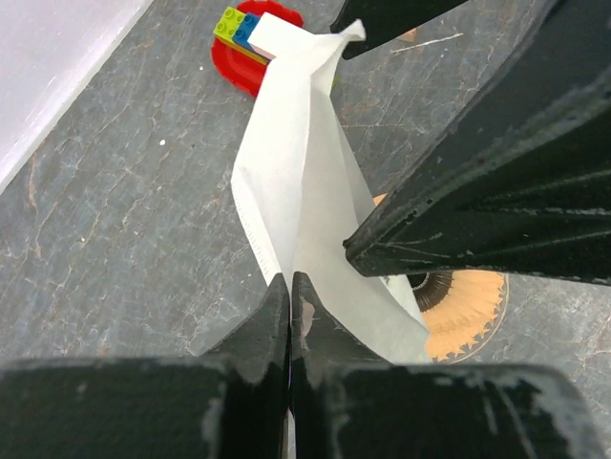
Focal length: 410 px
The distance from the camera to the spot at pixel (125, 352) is 46.8 cm.
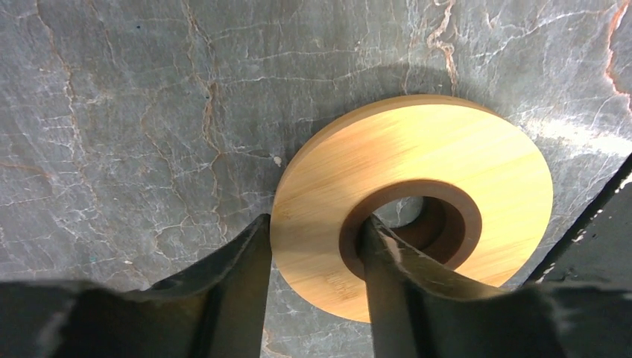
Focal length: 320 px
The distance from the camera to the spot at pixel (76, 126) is 13.4 cm.
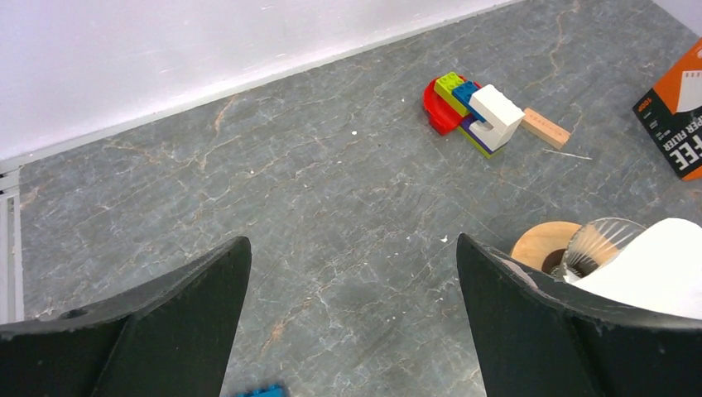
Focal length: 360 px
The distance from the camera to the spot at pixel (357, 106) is 55.4 cm.
